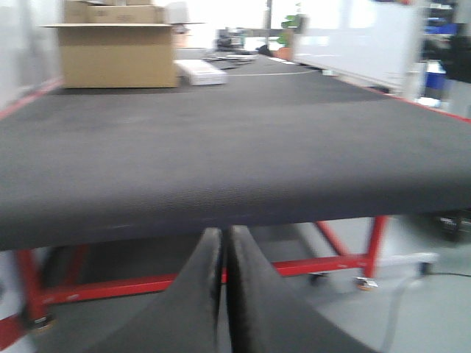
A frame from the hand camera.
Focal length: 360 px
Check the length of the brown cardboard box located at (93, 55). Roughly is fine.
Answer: About 42 cm.
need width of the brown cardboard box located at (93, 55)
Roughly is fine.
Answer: About 24 cm.
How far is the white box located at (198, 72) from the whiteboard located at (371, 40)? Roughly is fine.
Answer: About 73 cm.
